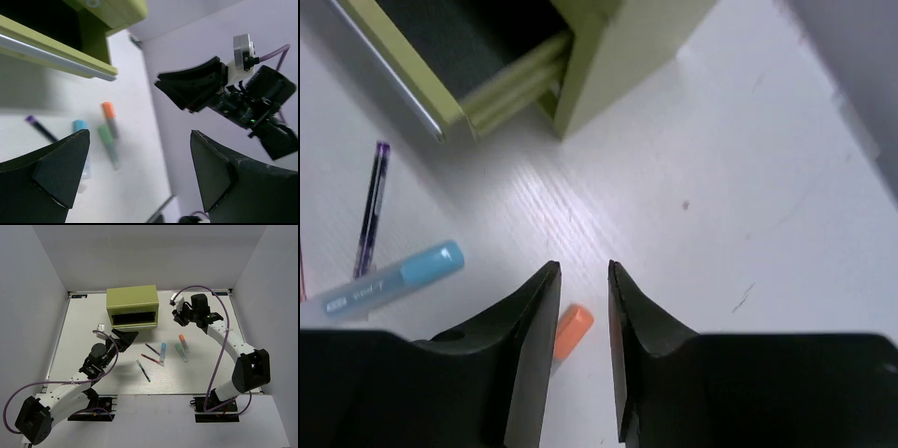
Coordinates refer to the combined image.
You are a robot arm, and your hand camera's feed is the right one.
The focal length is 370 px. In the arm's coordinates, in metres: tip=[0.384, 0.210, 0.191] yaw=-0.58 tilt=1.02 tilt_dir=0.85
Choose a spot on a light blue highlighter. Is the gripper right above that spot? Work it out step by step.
Light blue highlighter: at (389, 280)
Spot straight below the gripper: (545, 270)
Gap right in the image ≈ -0.119 m
Gap up in the image ≈ -0.010 m
Image right, in the arm's axes = (cos(yaw), sin(yaw)) = (cos(-0.58), sin(-0.58)) = (0.836, -0.548)
Image up, in the arm's axes = (-sin(yaw), cos(yaw)) = (0.548, 0.836)
Move = gap right × image right + gap up × image up = -0.119 × (0.836, -0.548) + (-0.010) × (0.548, 0.836) = (-0.105, 0.057) m
Goal = tip + move = (0.384, 0.210) + (-0.105, 0.057) = (0.279, 0.267) m
Length of the move = √((-0.105)² + 0.057²) = 0.119 m
Lined up (within 0.02 m)? 0.119 ≥ 0.02, so no
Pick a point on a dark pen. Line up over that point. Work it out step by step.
Dark pen: at (371, 210)
Spot straight below the gripper: (545, 270)
Gap right in the image ≈ -0.139 m
Gap up in the image ≈ 0.045 m
Image right, in the arm's axes = (cos(yaw), sin(yaw)) = (cos(-0.58), sin(-0.58)) = (0.836, -0.548)
Image up, in the arm's axes = (-sin(yaw), cos(yaw)) = (0.548, 0.836)
Move = gap right × image right + gap up × image up = -0.139 × (0.836, -0.548) + 0.045 × (0.548, 0.836) = (-0.092, 0.114) m
Goal = tip + move = (0.384, 0.210) + (-0.092, 0.114) = (0.292, 0.324) m
Length of the move = √((-0.092)² + 0.114²) = 0.146 m
Lined up before the move (within 0.02 m)? 0.146 ≥ 0.02, so no
